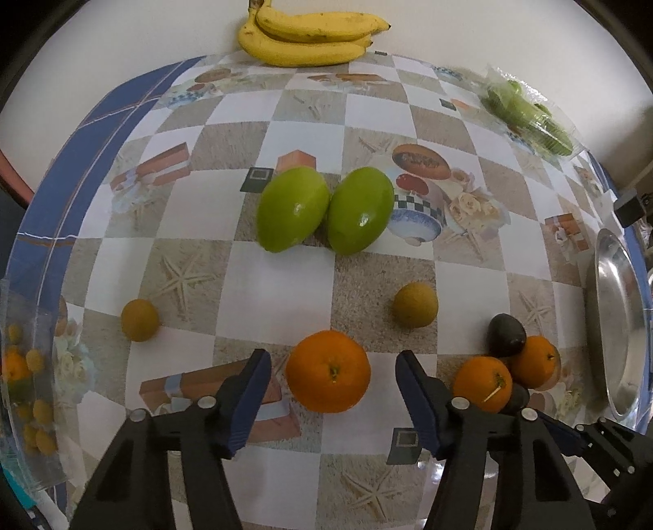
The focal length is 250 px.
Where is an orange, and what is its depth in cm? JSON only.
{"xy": [328, 371], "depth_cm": 10.3}
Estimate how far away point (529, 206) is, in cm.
18.5
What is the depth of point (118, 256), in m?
0.143
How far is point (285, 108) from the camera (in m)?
0.193
